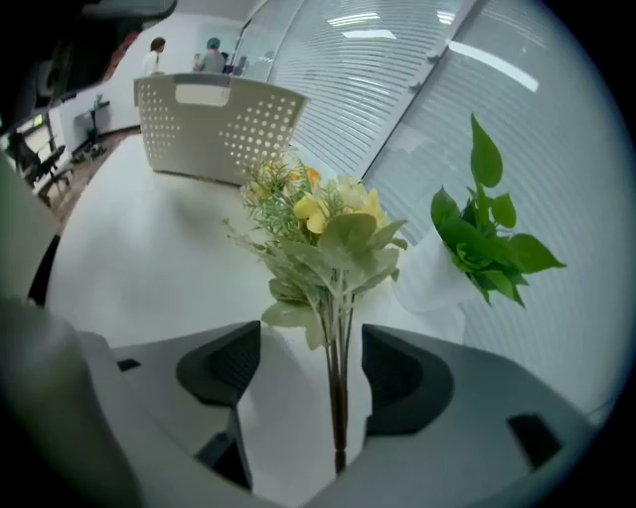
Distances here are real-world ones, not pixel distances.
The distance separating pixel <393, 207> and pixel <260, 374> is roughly 437 millimetres.
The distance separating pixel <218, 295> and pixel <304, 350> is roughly 94 millimetres.
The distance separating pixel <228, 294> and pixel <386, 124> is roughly 500 millimetres.
